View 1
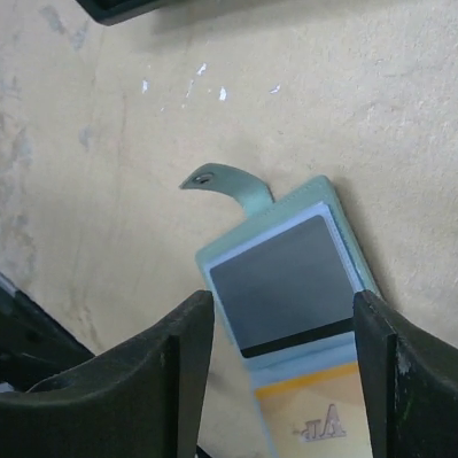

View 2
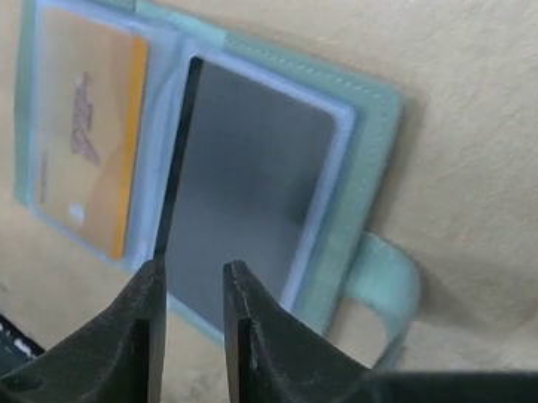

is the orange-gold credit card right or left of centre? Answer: left
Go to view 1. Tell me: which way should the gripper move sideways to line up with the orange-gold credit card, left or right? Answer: right
